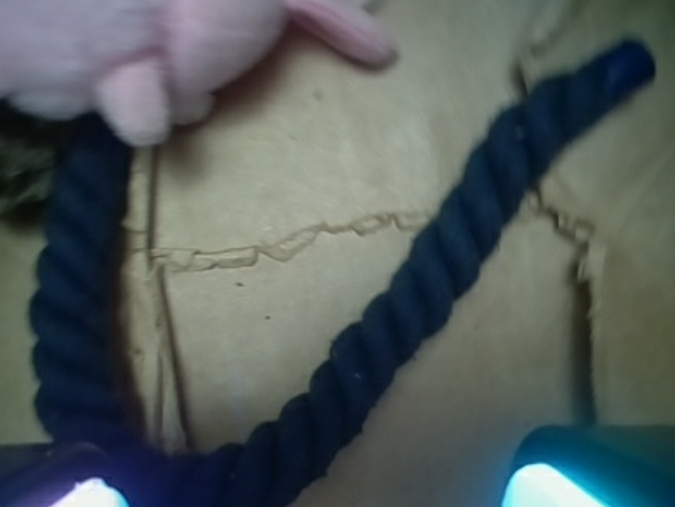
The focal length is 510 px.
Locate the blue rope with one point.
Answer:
(410, 294)

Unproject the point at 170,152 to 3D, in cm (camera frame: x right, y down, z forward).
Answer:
(-4.2, -2.6, 12.6)

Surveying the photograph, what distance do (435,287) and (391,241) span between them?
0.056 feet

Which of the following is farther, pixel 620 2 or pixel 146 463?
pixel 620 2

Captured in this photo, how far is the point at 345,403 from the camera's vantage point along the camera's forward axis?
11.3 cm

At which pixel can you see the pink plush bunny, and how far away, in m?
(106,19), 0.088 m

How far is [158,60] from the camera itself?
0.10 meters

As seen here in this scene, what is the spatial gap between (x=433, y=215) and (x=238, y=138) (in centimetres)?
5.2

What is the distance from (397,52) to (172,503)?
11.5 centimetres

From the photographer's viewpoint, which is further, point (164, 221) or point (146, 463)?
point (164, 221)

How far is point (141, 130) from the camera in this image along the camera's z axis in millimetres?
98

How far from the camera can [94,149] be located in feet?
0.37

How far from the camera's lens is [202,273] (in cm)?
12.5

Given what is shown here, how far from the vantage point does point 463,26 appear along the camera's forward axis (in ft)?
0.42

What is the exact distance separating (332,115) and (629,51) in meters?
0.07

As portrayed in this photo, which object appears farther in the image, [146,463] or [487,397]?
[487,397]

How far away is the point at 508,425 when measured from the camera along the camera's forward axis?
12.7 centimetres

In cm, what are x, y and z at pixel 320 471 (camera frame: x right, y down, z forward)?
(-0.3, 4.8, 10.7)

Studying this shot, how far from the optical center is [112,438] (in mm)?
100
